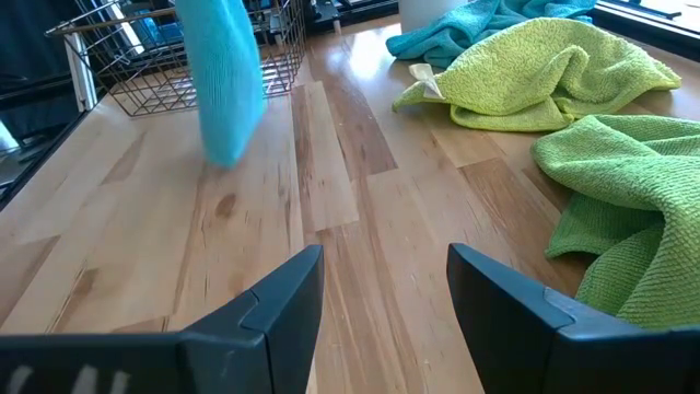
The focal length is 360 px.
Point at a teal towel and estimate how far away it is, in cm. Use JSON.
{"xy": [220, 38], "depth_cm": 28.3}
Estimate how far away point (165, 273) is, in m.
0.263
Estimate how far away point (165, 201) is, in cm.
33.4
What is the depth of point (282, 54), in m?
0.598
